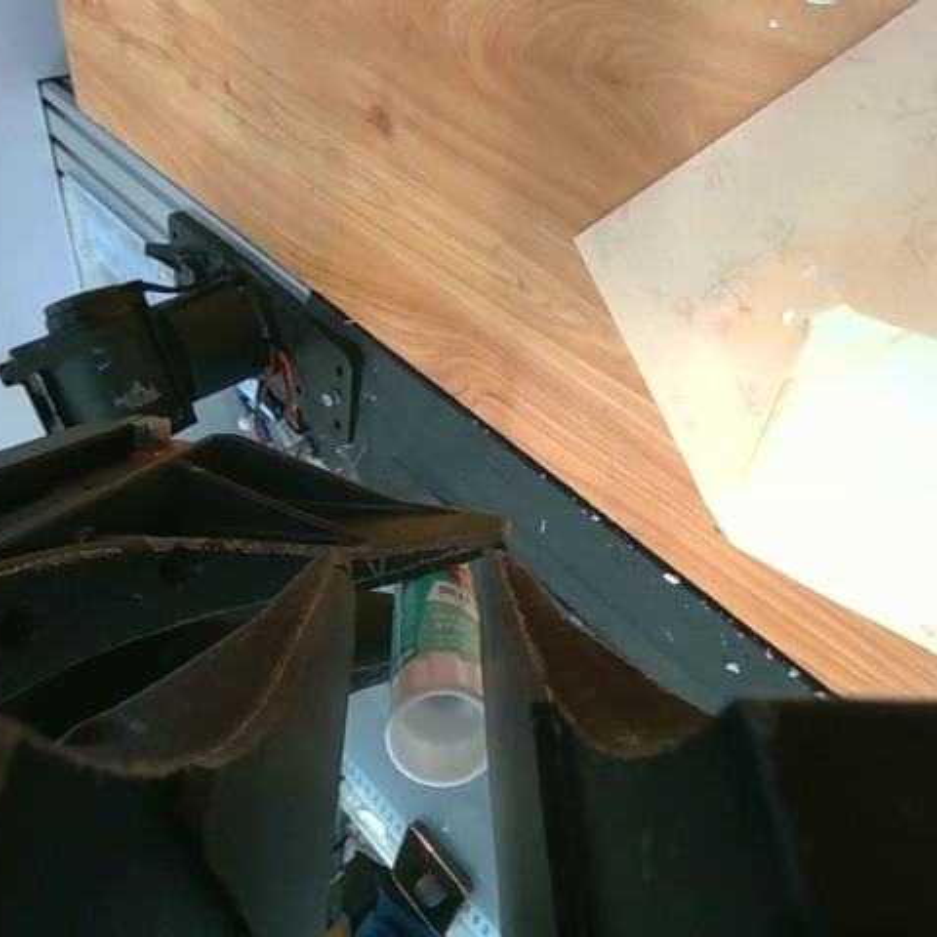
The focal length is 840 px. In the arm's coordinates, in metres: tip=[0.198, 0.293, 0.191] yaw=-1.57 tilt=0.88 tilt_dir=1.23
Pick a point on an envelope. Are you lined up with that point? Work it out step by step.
Envelope: pixel (902, 284)
Spot straight below the gripper: (857, 289)
Offset right in the image ~ 0.012 m
Offset up in the image ~ 0.006 m
Image right, in the arm's axes = (cos(yaw), sin(yaw)) = (cos(-1.57), sin(-1.57)) = (0.001, -1.000)
Image up, in the arm's axes = (-sin(yaw), cos(yaw)) = (1.000, 0.001)
Move = offset right * image right + offset up * image up = 0.012 * (0.001, -1.000) + 0.006 * (1.000, 0.001) = (0.006, -0.012) m
New position = tip + move = (0.198, 0.293) + (0.006, -0.012) = (0.204, 0.281) m
Length of the move = sqrt(0.006**2 + (-0.012)**2) = 0.013 m
Lined up (within 0.02 m)? 0.013 < 0.02, so yes
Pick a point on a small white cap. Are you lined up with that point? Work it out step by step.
Small white cap: pixel (438, 721)
Spot straight below the gripper: (857, 289)
Offset right in the image ~ 0.021 m (as if seen from straight overhead; perspective puts the point's pixel left of the landing spot)
Offset up in the image ~ -0.019 m
Image right, in the arm's axes = (cos(yaw), sin(yaw)) = (cos(-1.57), sin(-1.57)) = (0.001, -1.000)
Image up, in the arm's axes = (-sin(yaw), cos(yaw)) = (1.000, 0.001)
Move = offset right * image right + offset up * image up = 0.021 * (0.001, -1.000) + (-0.019) * (1.000, 0.001) = (-0.019, -0.021) m
New position = tip + move = (0.198, 0.293) + (-0.019, -0.021) = (0.179, 0.272) m
Length of the move = sqrt((-0.019)**2 + (-0.021)**2) = 0.028 m
Lined up (within 0.02 m)? 0.028 >= 0.02, so no
